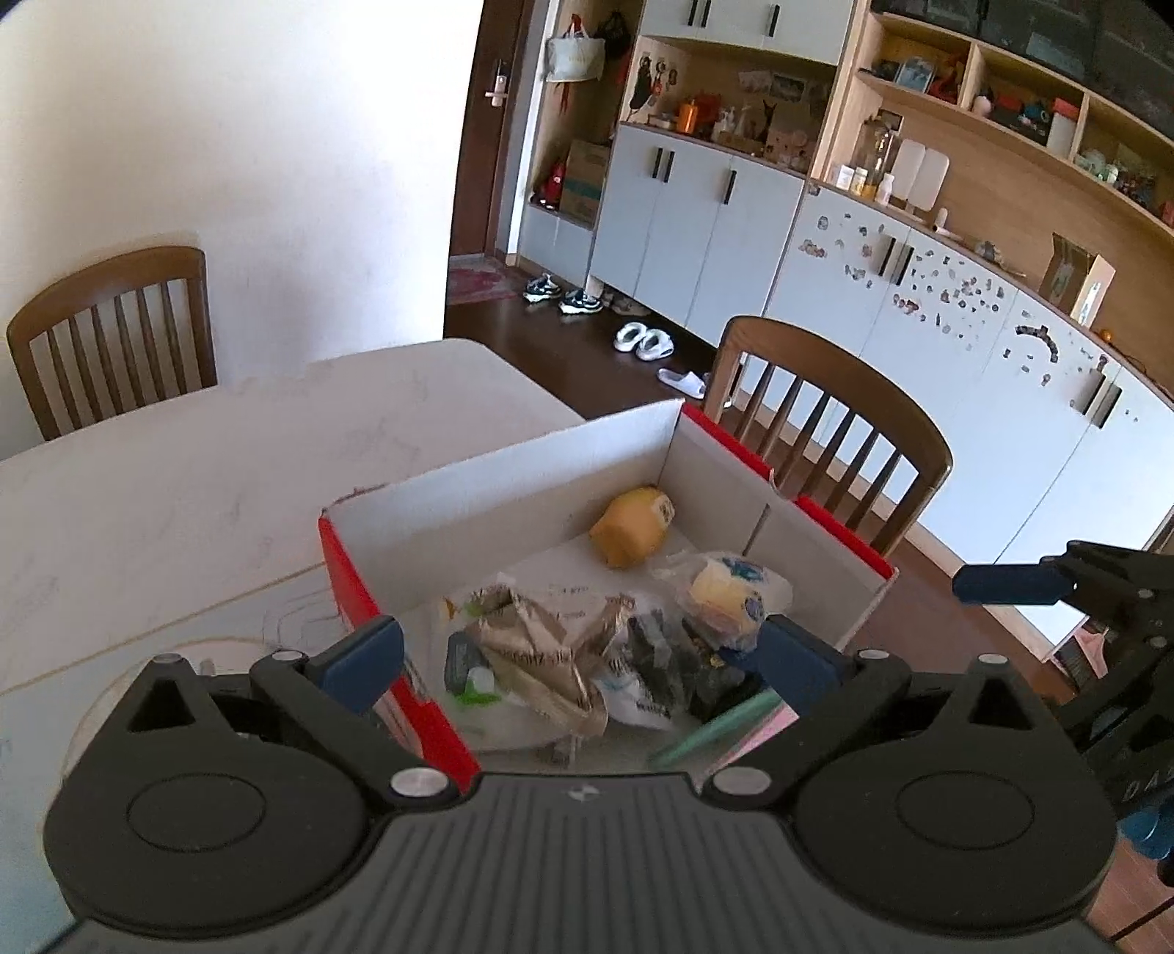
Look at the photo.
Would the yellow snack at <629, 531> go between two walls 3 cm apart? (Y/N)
N.
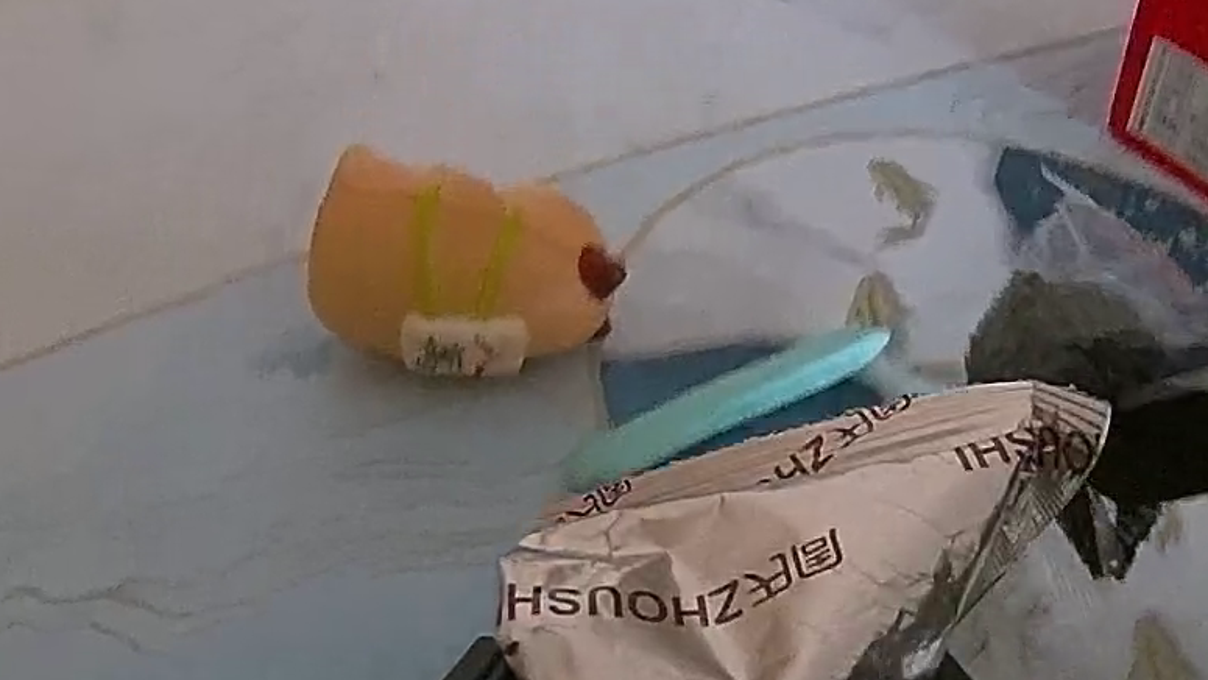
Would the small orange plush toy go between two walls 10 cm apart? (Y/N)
Y.
